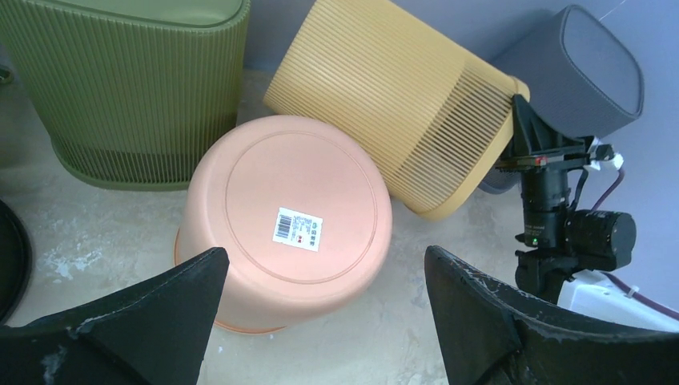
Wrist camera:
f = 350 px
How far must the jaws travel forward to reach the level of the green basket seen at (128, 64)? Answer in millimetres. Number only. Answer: 197
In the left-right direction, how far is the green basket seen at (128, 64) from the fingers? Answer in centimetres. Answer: left by 17.7
